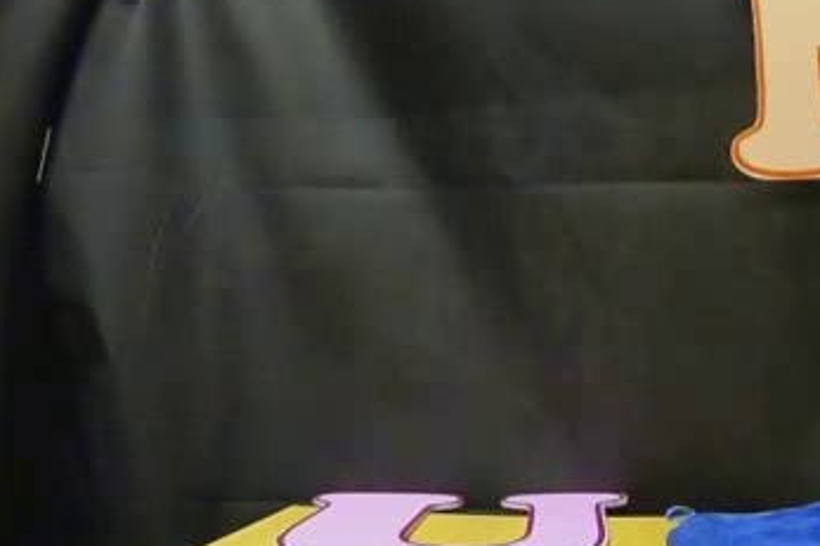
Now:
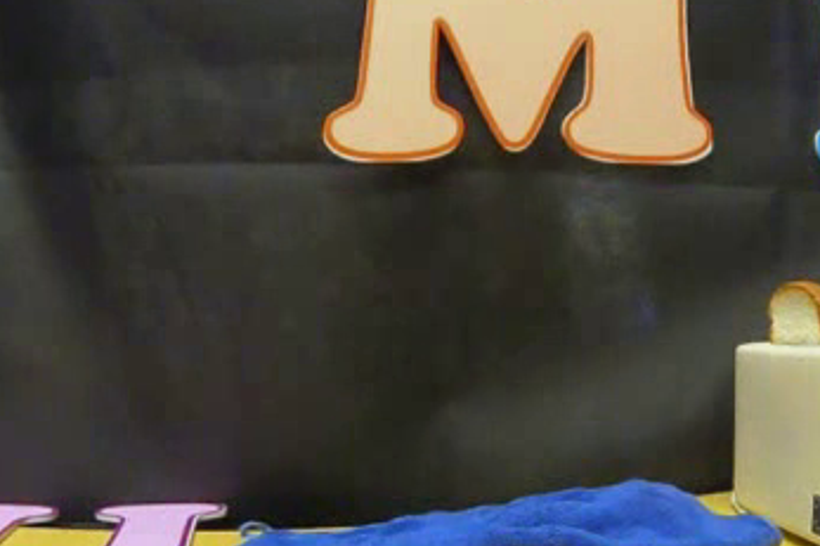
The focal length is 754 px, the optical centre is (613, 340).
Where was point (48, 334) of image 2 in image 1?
[463, 336]
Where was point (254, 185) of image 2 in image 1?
[661, 201]
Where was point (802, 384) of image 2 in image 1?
out of view
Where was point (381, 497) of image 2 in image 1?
[784, 486]
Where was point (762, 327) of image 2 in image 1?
out of view
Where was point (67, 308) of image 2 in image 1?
[483, 313]
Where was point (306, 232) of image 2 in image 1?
[711, 244]
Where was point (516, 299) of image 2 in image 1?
out of view
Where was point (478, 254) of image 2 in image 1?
out of view
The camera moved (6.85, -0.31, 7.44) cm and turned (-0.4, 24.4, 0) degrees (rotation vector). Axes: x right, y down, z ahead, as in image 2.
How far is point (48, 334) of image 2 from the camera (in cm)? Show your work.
Same point in image 1: (463, 336)
Lens distortion: too large to triangulate
Estimated depth ≈ 57.3 cm
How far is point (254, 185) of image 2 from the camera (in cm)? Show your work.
Same point in image 1: (661, 201)
Lens distortion: too large to triangulate
Estimated depth ≈ 62.2 cm
